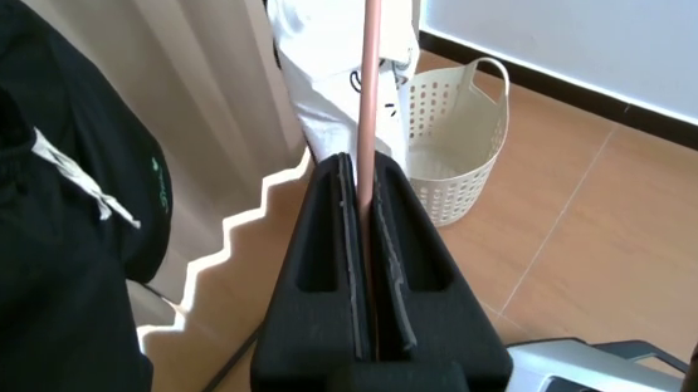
Give the depth of the spot at pixel 483,146 relative to the camera.
1.25 metres
Need the farther of the spot at pixel 151,59 and the spot at pixel 492,255 from the camera.
The spot at pixel 492,255
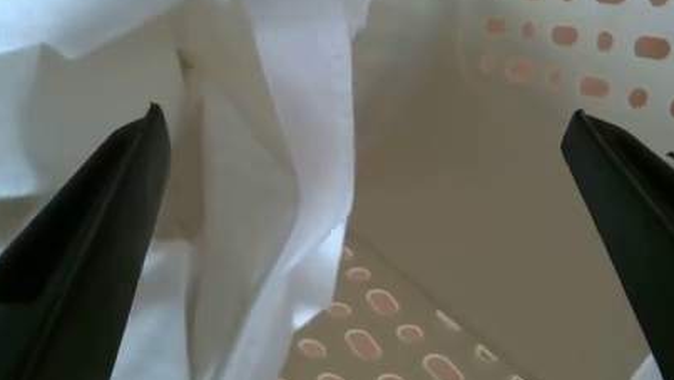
Give the depth of the spot at pixel 472,302 relative to the camera.
0.32 metres
Need the farther of the spot at pixel 651,116 and the spot at pixel 546,32 from the camera.
The spot at pixel 546,32
